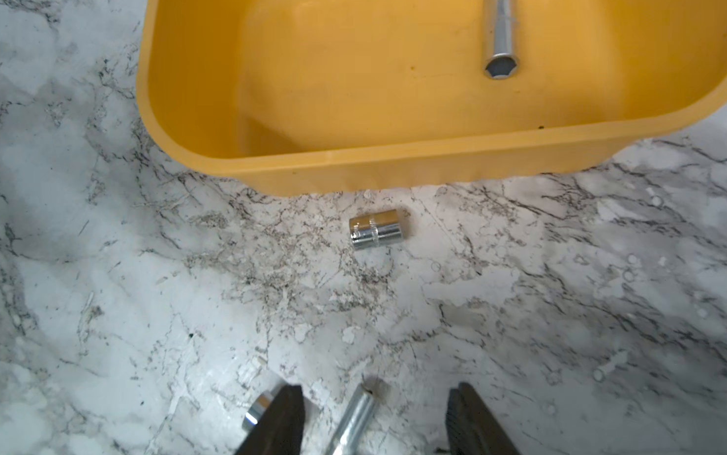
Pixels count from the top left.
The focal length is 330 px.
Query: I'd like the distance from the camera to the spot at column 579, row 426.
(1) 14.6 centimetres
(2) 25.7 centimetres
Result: 1
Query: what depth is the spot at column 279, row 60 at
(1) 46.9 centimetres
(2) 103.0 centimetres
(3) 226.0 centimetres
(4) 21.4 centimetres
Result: 4
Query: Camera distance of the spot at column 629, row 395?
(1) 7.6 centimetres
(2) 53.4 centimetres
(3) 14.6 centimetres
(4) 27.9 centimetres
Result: 3
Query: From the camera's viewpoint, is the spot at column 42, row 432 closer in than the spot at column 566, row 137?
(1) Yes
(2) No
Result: 2
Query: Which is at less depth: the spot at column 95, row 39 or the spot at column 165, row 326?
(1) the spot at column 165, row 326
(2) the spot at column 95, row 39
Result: 1
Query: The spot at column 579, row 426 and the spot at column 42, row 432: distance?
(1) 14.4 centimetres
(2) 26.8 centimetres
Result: 2
